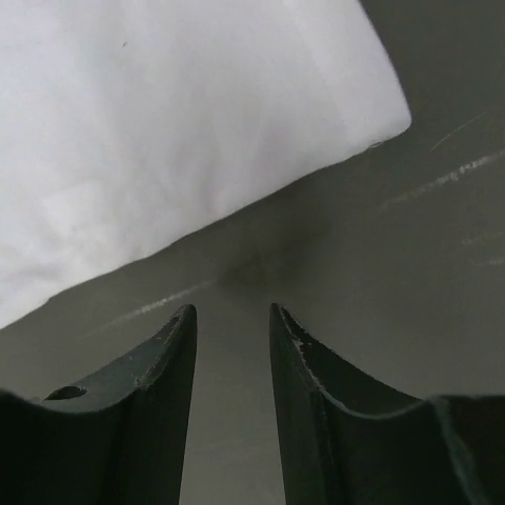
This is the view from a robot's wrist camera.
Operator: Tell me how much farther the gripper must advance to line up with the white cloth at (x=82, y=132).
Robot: 6.0 cm
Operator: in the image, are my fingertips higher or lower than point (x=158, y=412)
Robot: Higher
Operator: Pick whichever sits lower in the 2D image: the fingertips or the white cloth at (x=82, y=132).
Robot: The fingertips
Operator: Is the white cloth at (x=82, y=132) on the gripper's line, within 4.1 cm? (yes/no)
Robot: No
